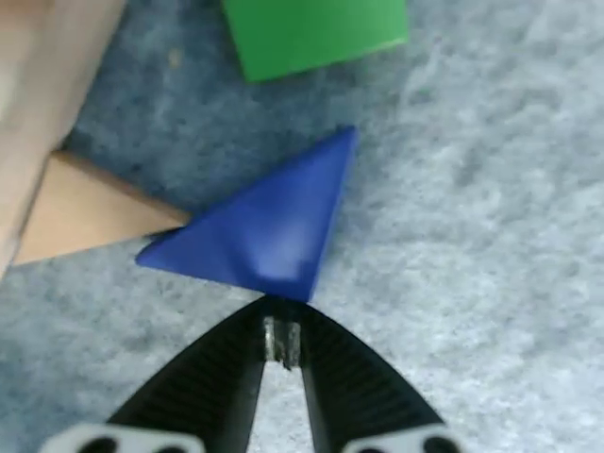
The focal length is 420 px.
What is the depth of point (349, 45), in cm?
8.7
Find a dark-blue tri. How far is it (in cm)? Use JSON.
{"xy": [269, 231], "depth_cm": 10.7}
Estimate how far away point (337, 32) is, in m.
0.086
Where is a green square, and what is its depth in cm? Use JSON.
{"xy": [315, 33], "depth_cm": 8.6}
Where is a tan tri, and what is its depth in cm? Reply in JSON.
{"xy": [85, 221], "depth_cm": 10.5}
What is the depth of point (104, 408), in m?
0.142
